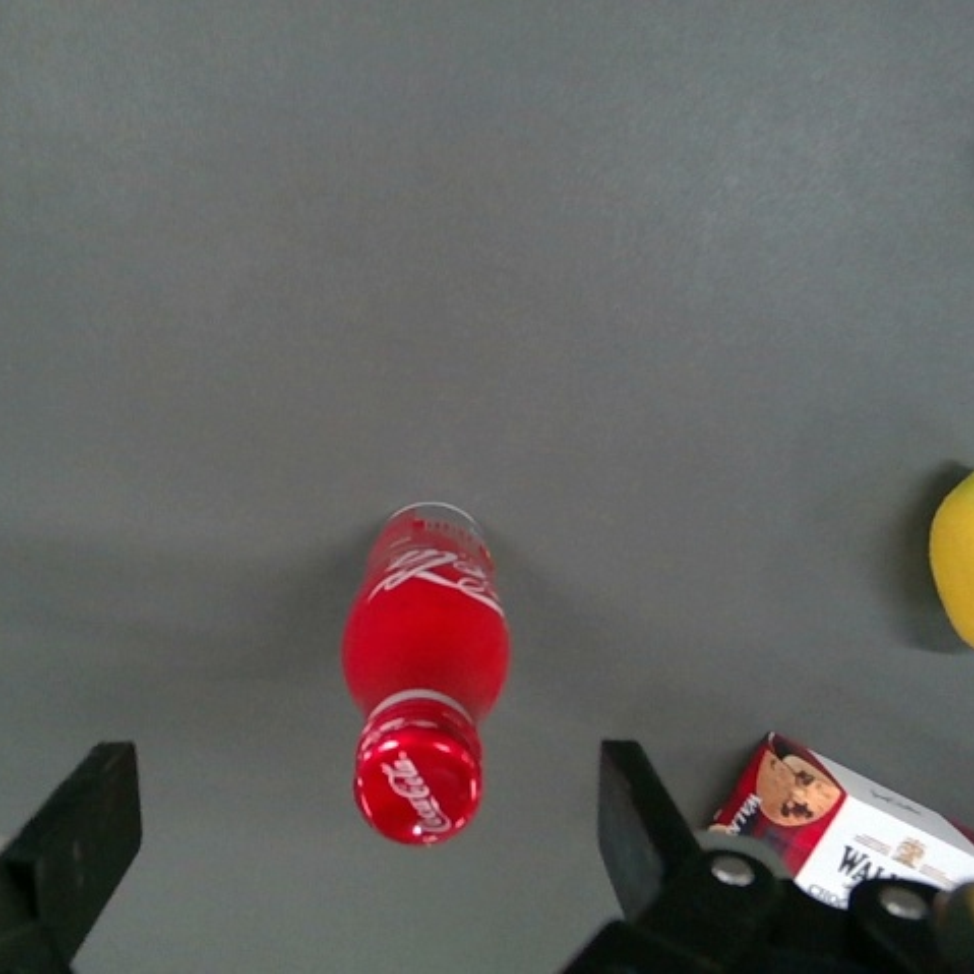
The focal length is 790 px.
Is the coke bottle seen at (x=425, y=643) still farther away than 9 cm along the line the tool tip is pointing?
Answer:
no
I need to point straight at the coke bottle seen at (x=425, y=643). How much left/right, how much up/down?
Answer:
1.4 cm right, 0.2 cm up
